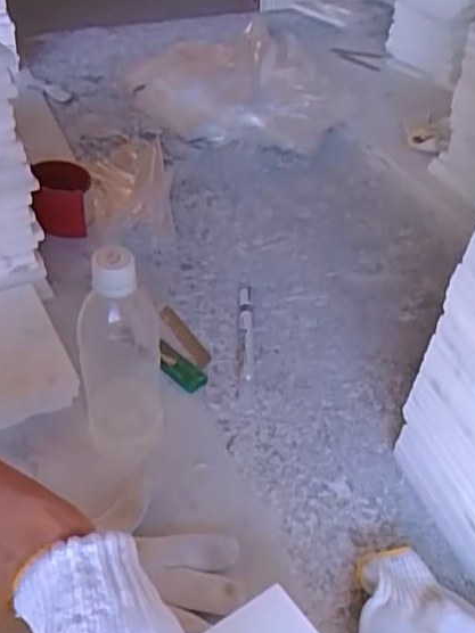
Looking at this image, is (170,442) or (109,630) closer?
(109,630)

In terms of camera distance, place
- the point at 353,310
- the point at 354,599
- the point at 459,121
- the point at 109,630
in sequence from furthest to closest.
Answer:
1. the point at 459,121
2. the point at 353,310
3. the point at 354,599
4. the point at 109,630

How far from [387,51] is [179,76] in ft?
1.434

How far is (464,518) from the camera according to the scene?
1.757 ft

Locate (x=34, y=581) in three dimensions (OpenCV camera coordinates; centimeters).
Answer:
(-8.7, 11.3, 27.2)

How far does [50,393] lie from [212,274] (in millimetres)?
278

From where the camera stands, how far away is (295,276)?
82.5cm

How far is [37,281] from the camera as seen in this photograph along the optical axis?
735mm

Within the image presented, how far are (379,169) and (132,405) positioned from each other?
60.2cm

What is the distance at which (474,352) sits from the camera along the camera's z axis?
47.1 centimetres

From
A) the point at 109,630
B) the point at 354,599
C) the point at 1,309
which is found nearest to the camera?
the point at 109,630

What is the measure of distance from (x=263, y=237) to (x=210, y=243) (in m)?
0.069

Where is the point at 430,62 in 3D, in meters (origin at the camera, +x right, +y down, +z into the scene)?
(0.342, -0.449, 1.246)

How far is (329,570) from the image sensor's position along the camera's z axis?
1.738 ft

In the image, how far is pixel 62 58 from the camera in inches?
50.75

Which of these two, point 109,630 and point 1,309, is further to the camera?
point 1,309

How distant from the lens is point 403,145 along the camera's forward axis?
1047 mm

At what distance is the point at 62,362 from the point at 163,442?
0.410ft

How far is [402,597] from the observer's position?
0.479 meters

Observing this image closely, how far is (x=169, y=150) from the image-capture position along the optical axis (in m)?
1.037

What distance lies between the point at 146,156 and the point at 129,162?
1.10 inches

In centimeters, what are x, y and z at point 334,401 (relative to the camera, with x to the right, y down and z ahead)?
(9.8, 8.6, 67.0)

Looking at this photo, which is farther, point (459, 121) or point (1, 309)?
point (459, 121)
